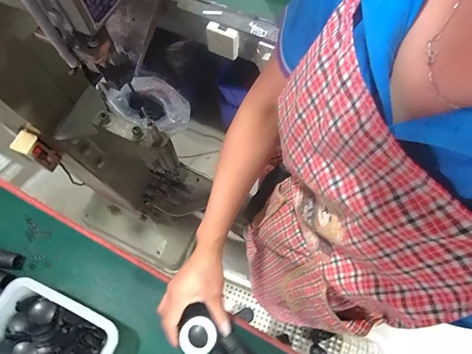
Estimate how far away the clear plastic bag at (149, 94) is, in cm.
69.3
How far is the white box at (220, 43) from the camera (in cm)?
81.4
